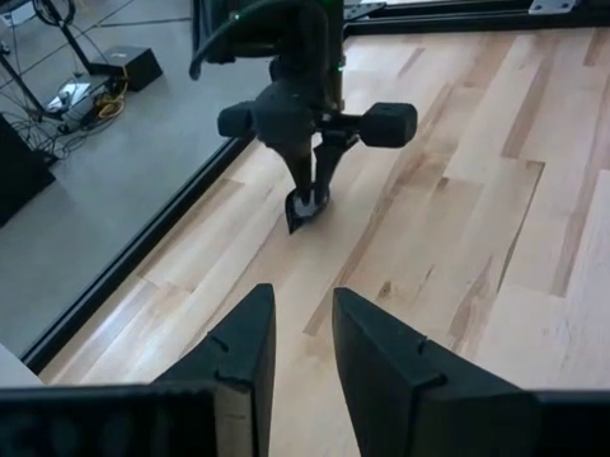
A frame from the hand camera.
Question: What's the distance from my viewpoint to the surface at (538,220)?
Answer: 38.5 centimeters

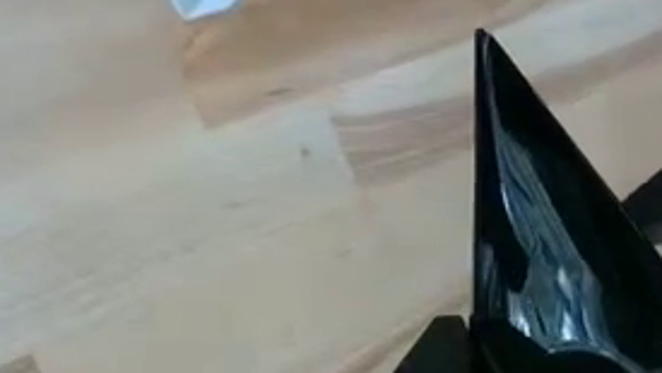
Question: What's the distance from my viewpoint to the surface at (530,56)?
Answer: 35.9 centimeters

